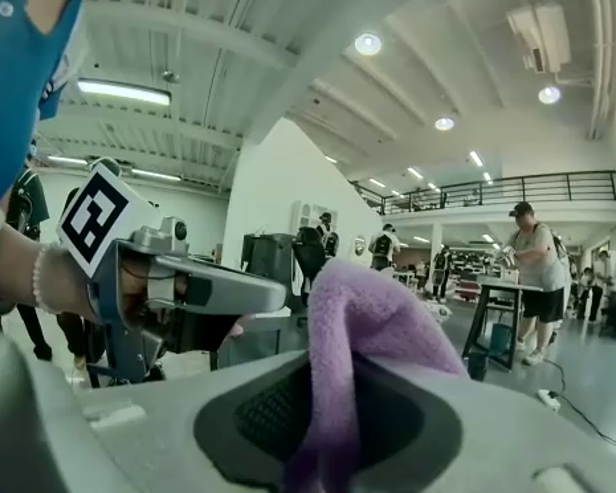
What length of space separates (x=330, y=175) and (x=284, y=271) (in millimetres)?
2865

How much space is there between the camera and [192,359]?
5.705ft

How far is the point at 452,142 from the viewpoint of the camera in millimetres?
4697

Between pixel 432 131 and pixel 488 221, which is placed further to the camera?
pixel 432 131

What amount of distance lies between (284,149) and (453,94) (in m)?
4.948

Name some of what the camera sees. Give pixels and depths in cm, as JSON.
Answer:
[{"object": "cloth", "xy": [364, 322], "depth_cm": 8.5}]

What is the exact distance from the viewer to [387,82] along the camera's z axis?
426.7 centimetres

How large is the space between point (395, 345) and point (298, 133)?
4.698 metres

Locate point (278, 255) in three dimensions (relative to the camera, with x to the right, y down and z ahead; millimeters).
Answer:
(-383, 112, 2625)

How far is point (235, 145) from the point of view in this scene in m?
3.168

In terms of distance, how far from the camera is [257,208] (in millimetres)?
3314

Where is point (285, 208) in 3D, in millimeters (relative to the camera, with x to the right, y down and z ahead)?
(-438, -723, 3827)

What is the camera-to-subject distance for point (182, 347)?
17.3 cm

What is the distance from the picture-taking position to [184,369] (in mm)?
1556

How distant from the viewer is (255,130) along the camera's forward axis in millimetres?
2571

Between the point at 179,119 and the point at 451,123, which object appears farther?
the point at 451,123

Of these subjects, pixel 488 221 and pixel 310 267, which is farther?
pixel 488 221

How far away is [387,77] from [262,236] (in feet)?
17.135
